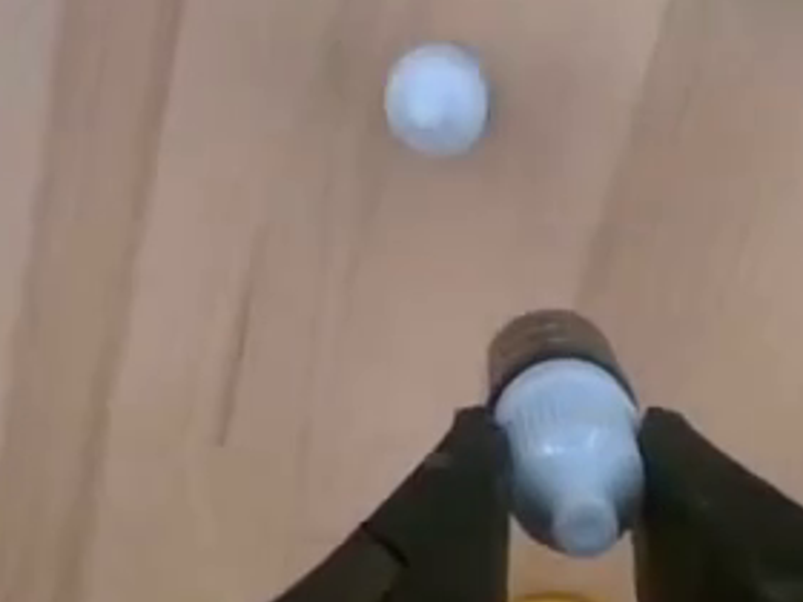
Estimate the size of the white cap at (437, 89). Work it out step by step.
True span ≈ 1.9 cm
Opposite edges: (437, 44), (437, 156)
Span in the image = 156 - 44 = 112 px
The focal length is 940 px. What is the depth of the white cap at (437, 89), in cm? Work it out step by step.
Depth = focal length · true span / span in the image = 940 · 1.9 / 112 = 15.9 cm
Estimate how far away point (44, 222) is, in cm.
20.0
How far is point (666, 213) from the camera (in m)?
0.195
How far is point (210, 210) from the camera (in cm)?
19.8
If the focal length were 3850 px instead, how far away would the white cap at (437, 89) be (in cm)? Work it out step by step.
Depth = focal length · true span / span in the image = 3850 · 1.9 / 112 = 65.3 cm
